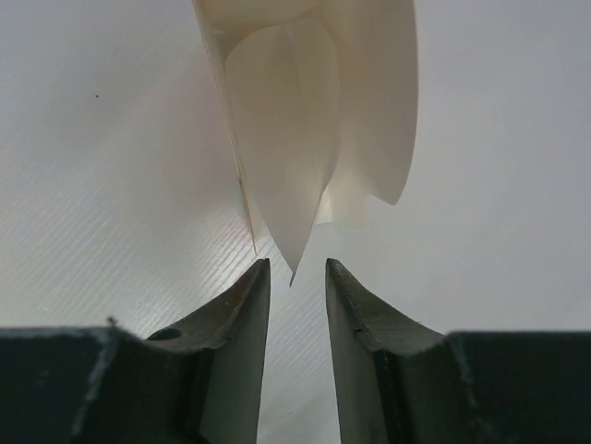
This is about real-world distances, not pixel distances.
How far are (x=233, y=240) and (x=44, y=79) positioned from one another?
0.442 feet

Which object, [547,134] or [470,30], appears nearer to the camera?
[470,30]

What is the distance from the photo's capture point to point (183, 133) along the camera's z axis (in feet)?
0.70

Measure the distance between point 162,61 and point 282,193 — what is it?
0.10 m

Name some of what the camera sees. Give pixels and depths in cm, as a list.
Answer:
- cream folded filter [286,139]: 23.2 cm

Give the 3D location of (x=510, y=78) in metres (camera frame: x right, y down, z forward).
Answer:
(0.153, -0.106, 0.259)

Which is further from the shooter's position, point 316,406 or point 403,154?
point 316,406

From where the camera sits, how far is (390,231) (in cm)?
26.6

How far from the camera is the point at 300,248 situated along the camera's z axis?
0.824 feet

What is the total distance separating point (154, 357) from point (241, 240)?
199 millimetres

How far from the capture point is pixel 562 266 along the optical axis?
32.3 cm

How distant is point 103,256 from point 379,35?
0.725 ft

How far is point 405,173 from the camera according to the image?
25.7cm

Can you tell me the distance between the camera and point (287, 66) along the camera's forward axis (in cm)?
22.0

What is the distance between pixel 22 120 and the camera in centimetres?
19.0

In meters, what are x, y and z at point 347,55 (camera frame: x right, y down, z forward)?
(0.030, -0.106, 0.227)

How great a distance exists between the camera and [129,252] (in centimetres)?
22.2

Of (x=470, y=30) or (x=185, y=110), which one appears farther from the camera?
(x=470, y=30)
